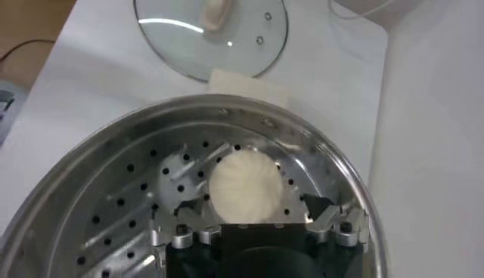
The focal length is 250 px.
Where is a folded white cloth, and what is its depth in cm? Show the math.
Pixel: (249, 84)
Edges: (209, 80), (289, 96)
Apparent size = sqrt((289 - 209)**2 + (96 - 80)**2) = 82 px
Real size ~ 7.8 cm
Depth = focal length * real size / apparent size = 250 * 7.8 / 82 = 23.8 cm
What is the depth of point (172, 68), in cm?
42.9
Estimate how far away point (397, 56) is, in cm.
54.2
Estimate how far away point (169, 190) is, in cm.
25.1
